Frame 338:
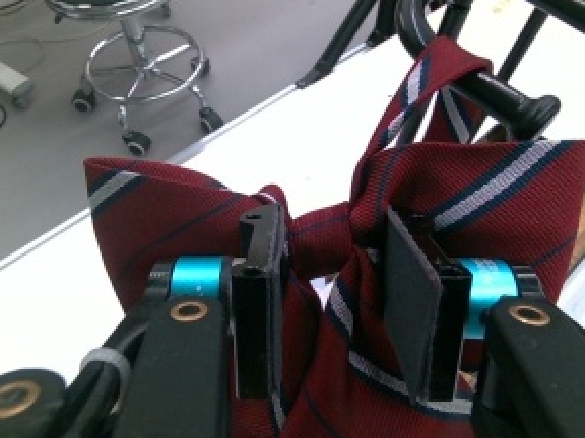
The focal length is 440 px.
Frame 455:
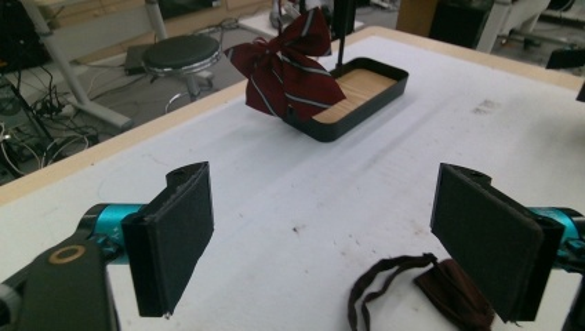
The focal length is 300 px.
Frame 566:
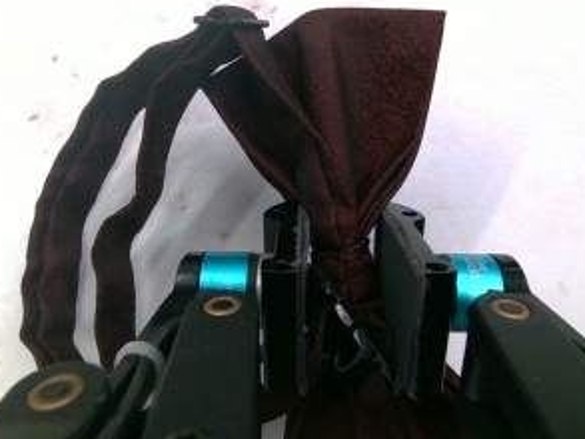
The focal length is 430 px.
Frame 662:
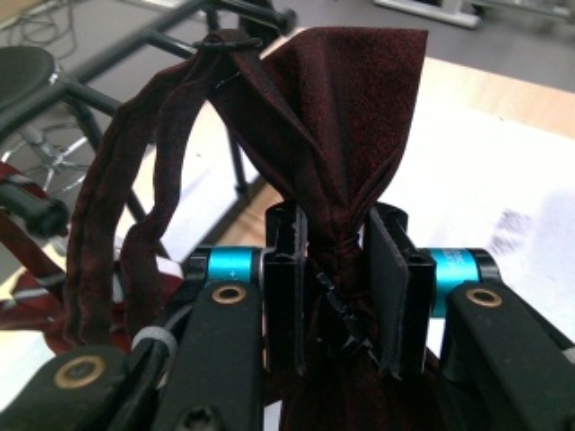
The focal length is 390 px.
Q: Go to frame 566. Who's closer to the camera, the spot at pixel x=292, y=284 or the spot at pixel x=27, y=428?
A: The spot at pixel x=27, y=428
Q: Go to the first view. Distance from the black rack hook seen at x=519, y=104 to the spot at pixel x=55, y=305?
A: Roughly 28.2 cm
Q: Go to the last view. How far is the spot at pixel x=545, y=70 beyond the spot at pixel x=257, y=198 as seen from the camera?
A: Roughly 118.4 cm
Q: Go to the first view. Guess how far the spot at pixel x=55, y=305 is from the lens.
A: Roughly 27.7 cm
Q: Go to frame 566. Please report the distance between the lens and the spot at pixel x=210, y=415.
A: Roughly 4.9 cm
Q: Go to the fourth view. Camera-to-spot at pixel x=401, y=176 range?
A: Roughly 36.7 cm
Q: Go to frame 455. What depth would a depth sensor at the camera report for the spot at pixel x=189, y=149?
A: Roughly 38.1 cm
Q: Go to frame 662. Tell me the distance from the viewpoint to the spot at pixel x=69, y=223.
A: Roughly 10.9 cm
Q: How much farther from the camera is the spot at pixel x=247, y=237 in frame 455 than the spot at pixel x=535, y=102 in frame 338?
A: 19.5 cm
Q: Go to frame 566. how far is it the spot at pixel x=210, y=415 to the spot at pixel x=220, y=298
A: Roughly 2.3 cm
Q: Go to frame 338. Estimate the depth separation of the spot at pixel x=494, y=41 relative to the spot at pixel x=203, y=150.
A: Roughly 6.2 cm
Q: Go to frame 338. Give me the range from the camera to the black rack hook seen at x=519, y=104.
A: Roughly 8.8 cm
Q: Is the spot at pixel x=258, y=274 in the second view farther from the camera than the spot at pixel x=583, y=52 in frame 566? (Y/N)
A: Y
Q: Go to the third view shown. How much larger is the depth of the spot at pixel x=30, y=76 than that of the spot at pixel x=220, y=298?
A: Roughly 6.8 cm
